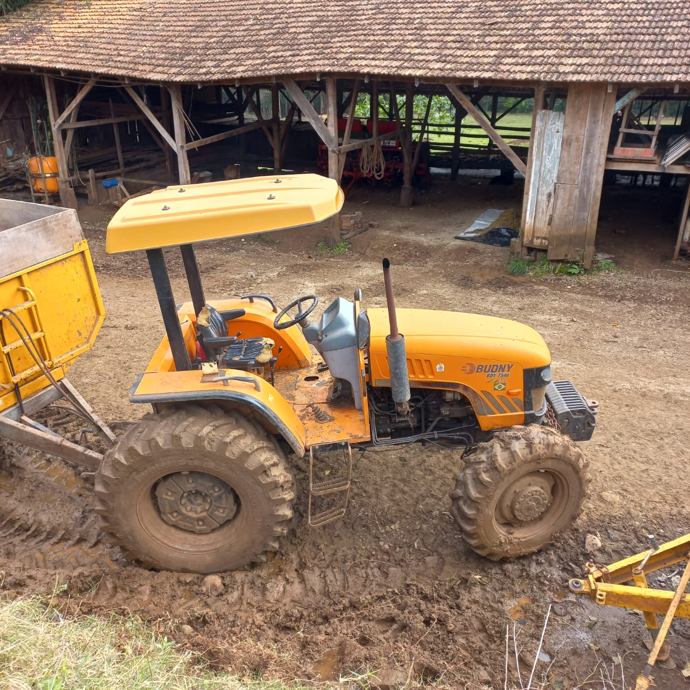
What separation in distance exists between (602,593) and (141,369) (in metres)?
4.98

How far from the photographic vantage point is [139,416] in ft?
18.3

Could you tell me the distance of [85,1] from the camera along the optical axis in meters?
14.4

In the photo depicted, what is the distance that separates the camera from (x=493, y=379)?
12.4 feet

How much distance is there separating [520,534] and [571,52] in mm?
7823

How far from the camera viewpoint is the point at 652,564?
3141 millimetres

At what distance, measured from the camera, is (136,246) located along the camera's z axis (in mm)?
3123

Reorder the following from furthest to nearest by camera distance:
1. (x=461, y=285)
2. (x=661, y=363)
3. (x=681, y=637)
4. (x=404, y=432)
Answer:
(x=461, y=285), (x=661, y=363), (x=404, y=432), (x=681, y=637)

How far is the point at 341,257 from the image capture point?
1072cm

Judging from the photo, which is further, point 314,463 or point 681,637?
point 314,463

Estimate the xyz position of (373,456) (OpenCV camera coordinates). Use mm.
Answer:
(226, 889, 4895)

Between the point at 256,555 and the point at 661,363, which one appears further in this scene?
the point at 661,363

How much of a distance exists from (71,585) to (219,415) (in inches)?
53.7

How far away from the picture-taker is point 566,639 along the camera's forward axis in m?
3.33

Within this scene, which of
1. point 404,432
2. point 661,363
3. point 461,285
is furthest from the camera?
point 461,285

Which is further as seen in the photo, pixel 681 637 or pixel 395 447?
pixel 395 447

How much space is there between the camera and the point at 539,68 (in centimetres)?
880

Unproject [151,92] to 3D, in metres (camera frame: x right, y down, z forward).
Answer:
(-5.37, -7.00, 16.97)

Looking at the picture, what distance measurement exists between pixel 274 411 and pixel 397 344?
0.80m

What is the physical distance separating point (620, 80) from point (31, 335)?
802 cm

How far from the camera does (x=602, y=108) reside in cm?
904

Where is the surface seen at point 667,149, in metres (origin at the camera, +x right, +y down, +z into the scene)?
(5.25, -3.19, 9.99)

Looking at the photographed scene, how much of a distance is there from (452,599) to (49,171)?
1374cm
